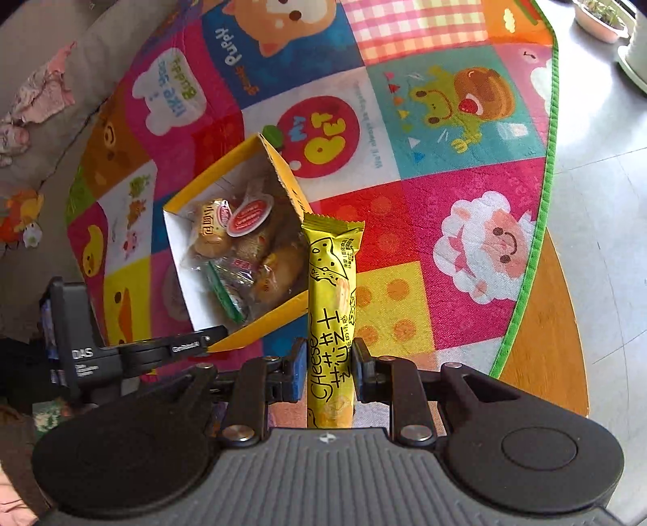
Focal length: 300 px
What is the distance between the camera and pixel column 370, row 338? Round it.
It's 12 in away.
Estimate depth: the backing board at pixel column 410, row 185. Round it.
No backing board in view, so I can't say.
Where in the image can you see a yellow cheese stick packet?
column 332, row 283
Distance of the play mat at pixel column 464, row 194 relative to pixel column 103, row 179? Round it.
I get 25 in.
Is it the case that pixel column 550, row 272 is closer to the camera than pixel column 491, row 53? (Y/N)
Y.
